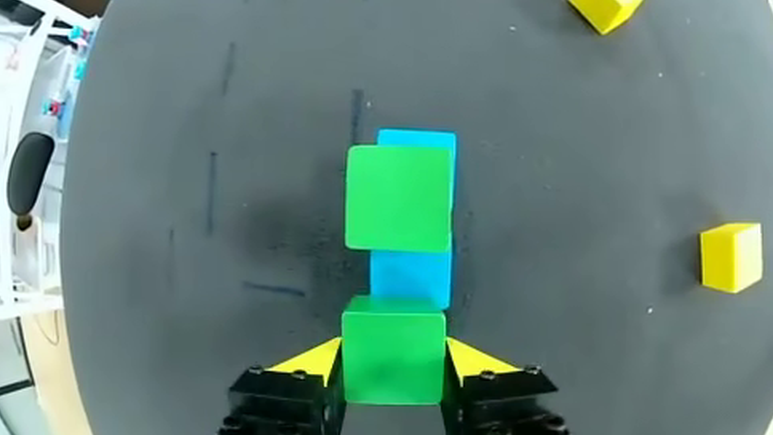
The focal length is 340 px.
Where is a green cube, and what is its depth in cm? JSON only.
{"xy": [396, 184], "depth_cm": 9.3}
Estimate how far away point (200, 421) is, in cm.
16.7
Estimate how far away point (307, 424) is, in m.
0.063
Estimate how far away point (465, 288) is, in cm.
14.7
